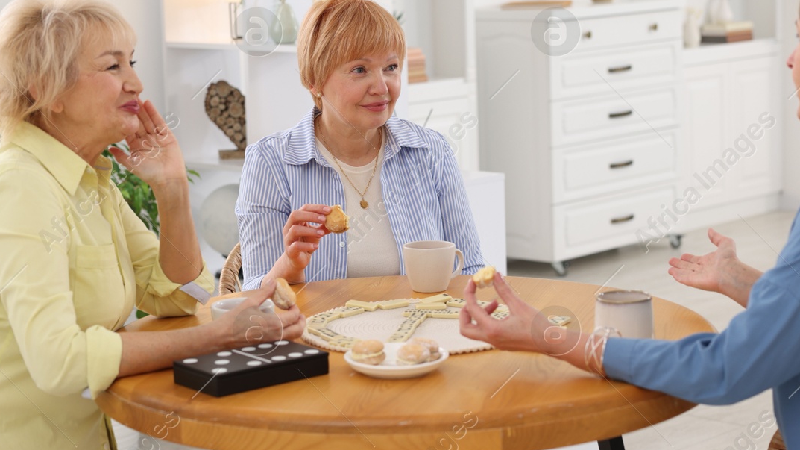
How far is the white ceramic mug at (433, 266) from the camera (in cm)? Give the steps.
Edge pixels: (404, 265), (463, 265)
Physical size ≈ 10.8 cm
Apparent size = 463 − 404 = 59 px
Focal length ≈ 1190 px
Distance = focal length × physical size / apparent size = 1190 × 10.8 / 59 = 217.8 cm
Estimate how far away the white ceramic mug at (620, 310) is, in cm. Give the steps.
Edge pixels: (594, 314), (652, 314)
Physical size ≈ 8.4 cm
Apparent size = 652 − 594 = 58 px
Distance = focal length × physical size / apparent size = 1190 × 8.4 / 58 = 172.3 cm
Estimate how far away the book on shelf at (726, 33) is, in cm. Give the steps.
Edge pixels: (701, 34), (752, 31)
Physical size ≈ 29.2 cm
Apparent size = √((752 − 701)² + (34 − 31)²) = 51 px
Distance = focal length × physical size / apparent size = 1190 × 29.2 / 51 = 681.3 cm
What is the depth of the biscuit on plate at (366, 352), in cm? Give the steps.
Edge pixels: (347, 354), (385, 354)
Physical size ≈ 5.3 cm
Apparent size = 385 − 347 = 38 px
Distance = focal length × physical size / apparent size = 1190 × 5.3 / 38 = 166.0 cm
